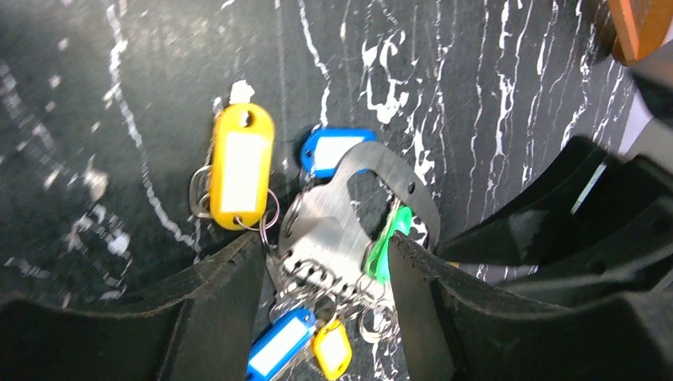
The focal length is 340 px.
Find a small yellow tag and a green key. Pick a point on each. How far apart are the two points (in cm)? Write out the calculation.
Small yellow tag: pixel (330, 344), depth ≈ 19.6 cm
Green key: pixel (377, 270), depth ≈ 19.9 cm
Difference in the image plane ≈ 5.0 cm
Depth difference = 19.9 - 19.6 = 0.3 cm
Straight-line distance = √(difference in the image plane² + depth difference²) = √(5.0² + 0.3²) = 5.0 cm
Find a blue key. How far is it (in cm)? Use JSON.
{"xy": [286, 339], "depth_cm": 17.2}
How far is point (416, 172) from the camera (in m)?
0.21
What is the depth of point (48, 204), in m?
0.10
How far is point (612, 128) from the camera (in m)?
0.47
